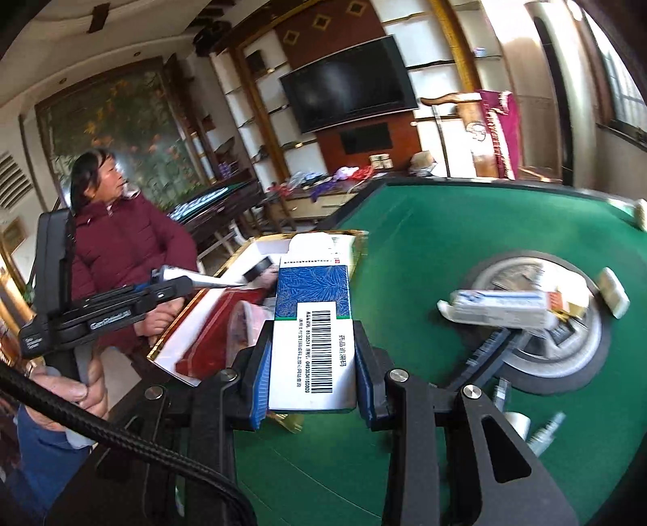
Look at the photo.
- If I'm looking through this camera, how far away is the spot at pixel (149, 101)?
[a] 3.0 m [b] 2.0 m
- b
- Depth of the spot at pixel (226, 247) minus depth of the spot at pixel (327, 295)?
[a] 1.2 m [b] 2.3 m
- b
- I want to know how far the spot at pixel (164, 138) is from the camera.
[a] 1.3 m [b] 2.3 m [c] 0.7 m
- b
- which is nearer, the spot at pixel (472, 81) or the spot at pixel (298, 208)
[a] the spot at pixel (298, 208) [b] the spot at pixel (472, 81)
- b
- Taking depth into account, what's the distance between the spot at pixel (298, 208) and the spot at pixel (499, 358)?
[a] 3.6 m [b] 8.2 m [c] 2.3 m [d] 5.4 m
- c
